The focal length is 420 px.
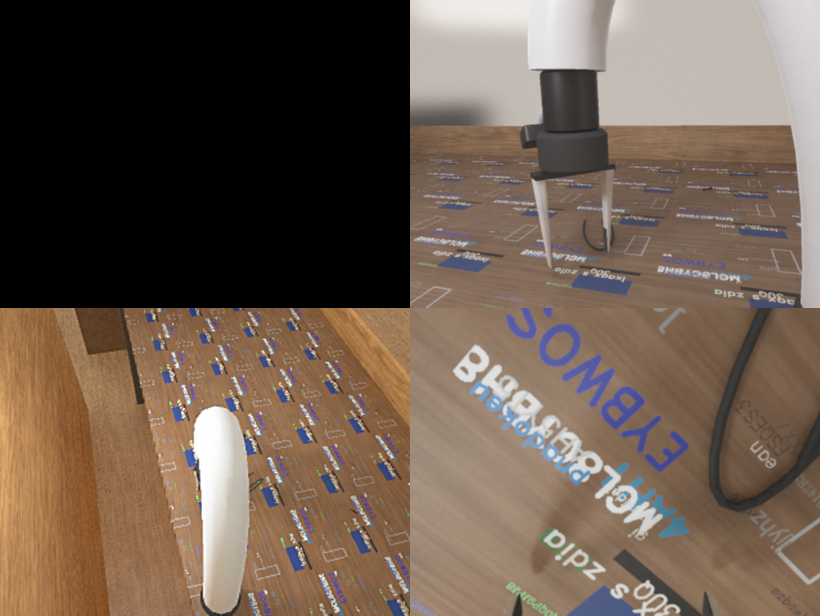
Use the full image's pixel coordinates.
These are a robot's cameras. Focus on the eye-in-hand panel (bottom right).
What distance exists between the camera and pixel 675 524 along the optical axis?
153 mm

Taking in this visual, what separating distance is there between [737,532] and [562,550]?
2.60 inches

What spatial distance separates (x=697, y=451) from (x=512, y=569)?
0.273 ft

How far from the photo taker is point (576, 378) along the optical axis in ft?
0.431

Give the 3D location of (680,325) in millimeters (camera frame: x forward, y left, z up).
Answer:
(126, -20, 41)

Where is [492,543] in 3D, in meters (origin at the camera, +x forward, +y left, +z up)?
(0.155, 0.046, -0.030)

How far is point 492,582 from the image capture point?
162 millimetres

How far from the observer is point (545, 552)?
157mm

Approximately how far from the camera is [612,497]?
14.8cm

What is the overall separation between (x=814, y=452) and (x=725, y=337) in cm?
4.9

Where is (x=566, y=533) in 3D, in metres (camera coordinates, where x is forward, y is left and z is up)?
(0.154, 0.018, -0.026)

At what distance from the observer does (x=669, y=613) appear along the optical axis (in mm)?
170

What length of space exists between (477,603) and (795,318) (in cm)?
15.4

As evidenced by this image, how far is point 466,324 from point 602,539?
86 mm

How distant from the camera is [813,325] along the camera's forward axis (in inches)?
4.98

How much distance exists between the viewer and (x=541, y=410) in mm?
135

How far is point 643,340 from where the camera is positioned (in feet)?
0.417
